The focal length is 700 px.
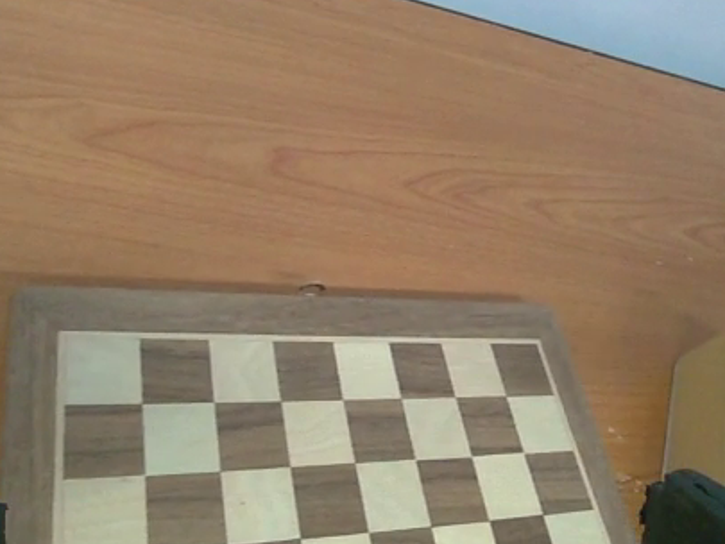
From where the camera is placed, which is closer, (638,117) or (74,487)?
(74,487)

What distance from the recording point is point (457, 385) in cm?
35.7

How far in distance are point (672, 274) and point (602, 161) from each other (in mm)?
102

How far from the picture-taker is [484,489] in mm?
331

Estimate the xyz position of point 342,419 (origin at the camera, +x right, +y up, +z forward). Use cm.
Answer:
(-0.9, -6.7, 32.0)

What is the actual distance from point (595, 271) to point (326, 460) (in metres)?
0.261

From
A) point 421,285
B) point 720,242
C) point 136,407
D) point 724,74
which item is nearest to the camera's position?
point 136,407

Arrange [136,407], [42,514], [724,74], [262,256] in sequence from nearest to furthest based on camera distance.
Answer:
[42,514], [136,407], [262,256], [724,74]

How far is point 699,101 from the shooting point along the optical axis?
0.671 metres

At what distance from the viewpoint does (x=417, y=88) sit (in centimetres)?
51.1

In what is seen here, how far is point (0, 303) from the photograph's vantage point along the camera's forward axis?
12.05 inches

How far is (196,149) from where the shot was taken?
39.9 cm

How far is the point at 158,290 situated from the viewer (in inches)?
12.45

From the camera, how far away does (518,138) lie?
0.527 m

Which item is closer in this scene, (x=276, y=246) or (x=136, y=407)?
(x=136, y=407)

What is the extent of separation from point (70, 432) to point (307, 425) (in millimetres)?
100

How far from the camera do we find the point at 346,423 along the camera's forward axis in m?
0.320

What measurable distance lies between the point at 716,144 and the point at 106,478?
1.946 feet

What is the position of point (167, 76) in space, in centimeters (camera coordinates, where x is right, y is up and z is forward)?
(-11.9, 12.0, 41.9)

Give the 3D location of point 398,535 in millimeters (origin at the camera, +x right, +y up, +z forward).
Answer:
(15, -113, 302)

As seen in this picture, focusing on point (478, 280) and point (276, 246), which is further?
point (478, 280)

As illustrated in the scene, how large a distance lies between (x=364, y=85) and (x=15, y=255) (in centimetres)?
26.6

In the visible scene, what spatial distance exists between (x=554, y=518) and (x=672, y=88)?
18.73 inches
